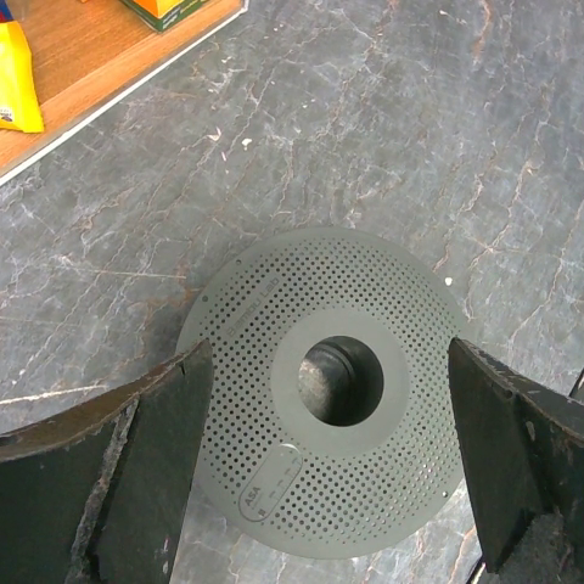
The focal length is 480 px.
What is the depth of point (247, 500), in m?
0.259
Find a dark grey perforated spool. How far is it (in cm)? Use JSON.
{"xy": [316, 489], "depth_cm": 27.1}
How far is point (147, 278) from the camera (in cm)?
33.4
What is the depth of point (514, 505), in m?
0.095
